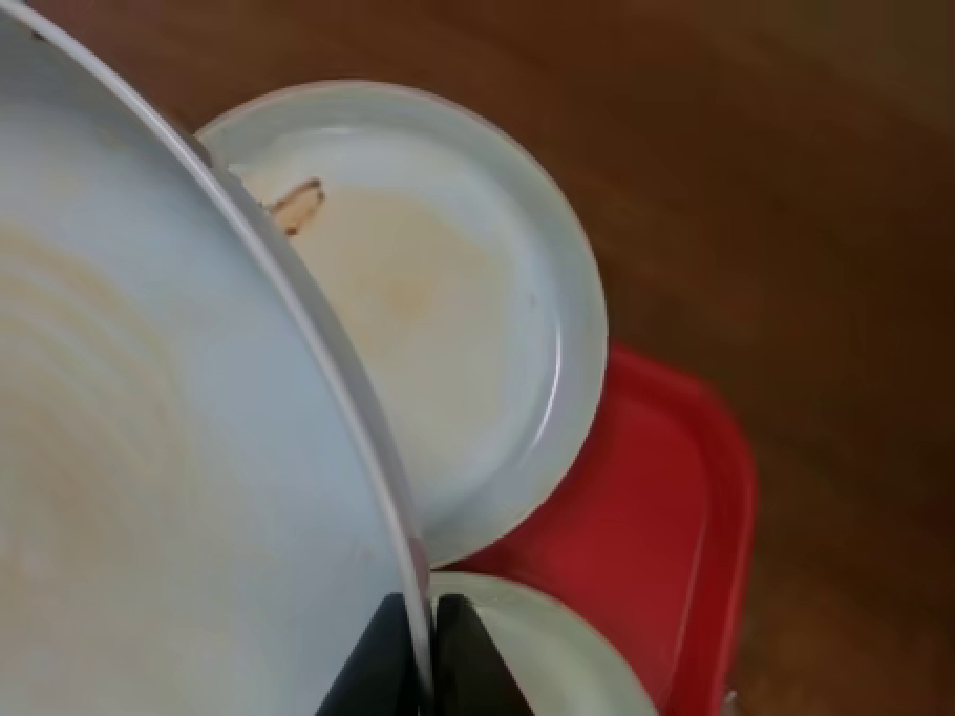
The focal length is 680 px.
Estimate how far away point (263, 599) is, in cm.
10.9
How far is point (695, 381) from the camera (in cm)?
30.4
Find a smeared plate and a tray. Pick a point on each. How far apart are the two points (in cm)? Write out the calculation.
Smeared plate: at (422, 213), depth ≈ 27.5 cm
Tray: at (632, 546), depth ≈ 28.9 cm
Gap in the image plane ≈ 16.5 cm
Depth gap = 28.9 − 27.5 = 1.4 cm
Distance = √(gap in the image plane² + depth gap²) = √(16.5² + 1.4²) = 16.6 cm
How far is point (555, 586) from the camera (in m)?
0.276
